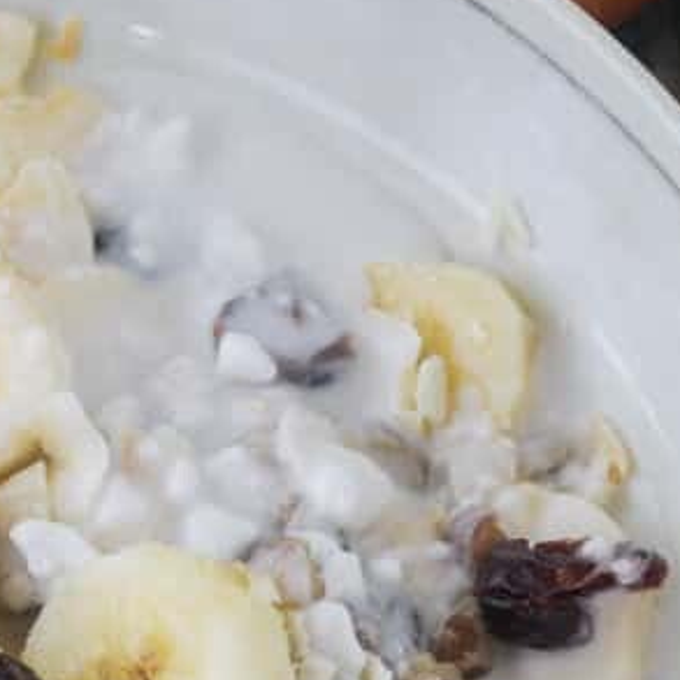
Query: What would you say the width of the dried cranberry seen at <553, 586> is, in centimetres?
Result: 1.1cm
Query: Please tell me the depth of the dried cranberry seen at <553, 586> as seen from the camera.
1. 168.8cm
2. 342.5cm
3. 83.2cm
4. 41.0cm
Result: 4.
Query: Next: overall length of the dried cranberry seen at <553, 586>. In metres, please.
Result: 0.019m
